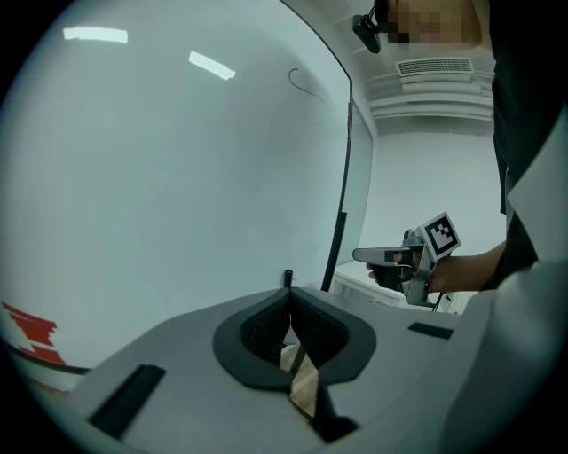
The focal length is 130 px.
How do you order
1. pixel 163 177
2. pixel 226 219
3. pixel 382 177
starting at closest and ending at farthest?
pixel 163 177
pixel 226 219
pixel 382 177

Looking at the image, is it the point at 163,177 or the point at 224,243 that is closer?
the point at 163,177

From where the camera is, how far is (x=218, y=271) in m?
0.166

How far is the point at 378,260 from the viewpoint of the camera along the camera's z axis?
0.686 feet

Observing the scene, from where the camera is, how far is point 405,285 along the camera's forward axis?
0.590 ft

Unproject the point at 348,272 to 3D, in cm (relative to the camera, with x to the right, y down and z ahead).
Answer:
(48.8, 36.5, 95.0)

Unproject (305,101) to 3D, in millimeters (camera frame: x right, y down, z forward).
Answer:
(42, -257, 216)

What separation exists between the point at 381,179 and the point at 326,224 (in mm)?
1533

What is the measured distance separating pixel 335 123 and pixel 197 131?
34.8 cm

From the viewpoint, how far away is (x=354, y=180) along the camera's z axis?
111.0 centimetres

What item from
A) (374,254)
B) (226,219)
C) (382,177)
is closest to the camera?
(226,219)

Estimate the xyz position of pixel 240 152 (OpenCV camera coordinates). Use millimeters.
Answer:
(-59, -96, 157)

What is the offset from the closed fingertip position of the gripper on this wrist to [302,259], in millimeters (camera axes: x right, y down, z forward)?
(30, 23, 186)

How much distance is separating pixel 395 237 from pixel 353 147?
40.32 inches

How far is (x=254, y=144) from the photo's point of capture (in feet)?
0.552

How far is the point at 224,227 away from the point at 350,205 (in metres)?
1.167

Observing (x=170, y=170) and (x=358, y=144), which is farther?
(x=358, y=144)

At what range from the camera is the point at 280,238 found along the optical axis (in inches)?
9.28

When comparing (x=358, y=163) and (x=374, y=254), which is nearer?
(x=374, y=254)

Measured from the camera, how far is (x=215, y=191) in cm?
14.7

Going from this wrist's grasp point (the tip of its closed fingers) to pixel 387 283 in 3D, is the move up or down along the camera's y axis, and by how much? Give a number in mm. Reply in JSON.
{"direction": "down", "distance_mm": 66}

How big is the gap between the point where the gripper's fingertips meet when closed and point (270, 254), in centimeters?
12.1

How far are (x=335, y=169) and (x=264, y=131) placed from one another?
229 mm

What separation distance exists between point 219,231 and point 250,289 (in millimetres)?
113

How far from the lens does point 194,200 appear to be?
0.435 feet

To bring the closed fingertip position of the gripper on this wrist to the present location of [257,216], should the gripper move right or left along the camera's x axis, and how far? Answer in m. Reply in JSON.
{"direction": "left", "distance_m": 0.049}

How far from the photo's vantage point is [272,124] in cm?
18.1
